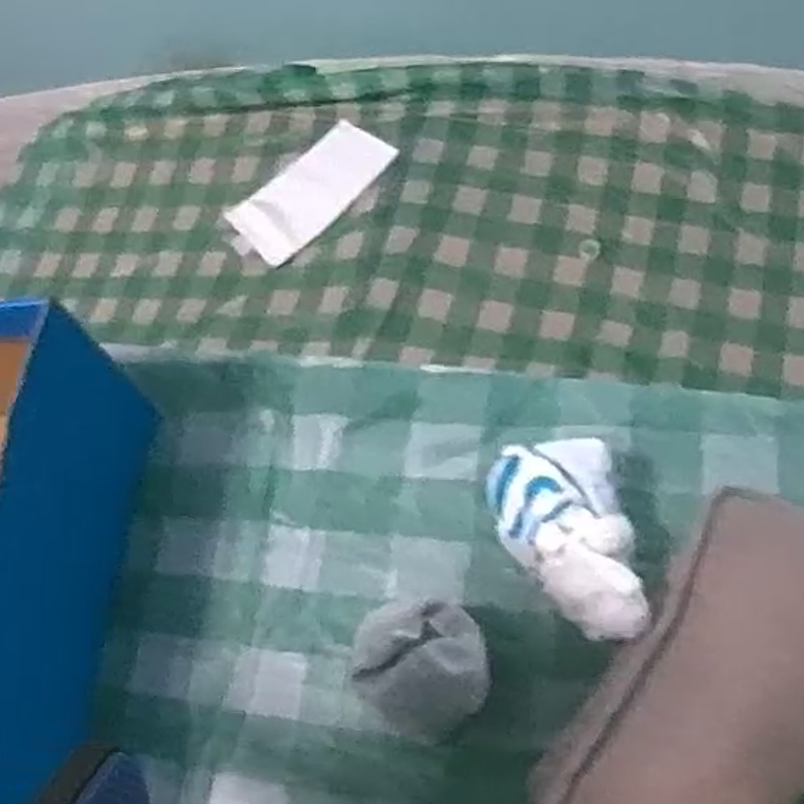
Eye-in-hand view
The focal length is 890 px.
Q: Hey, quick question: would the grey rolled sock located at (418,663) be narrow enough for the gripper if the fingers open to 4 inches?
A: yes
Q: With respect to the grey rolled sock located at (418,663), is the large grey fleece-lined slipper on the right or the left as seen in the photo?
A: right
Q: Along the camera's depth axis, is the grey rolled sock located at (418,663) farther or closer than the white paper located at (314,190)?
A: closer
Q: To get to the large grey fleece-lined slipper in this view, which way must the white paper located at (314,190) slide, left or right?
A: right
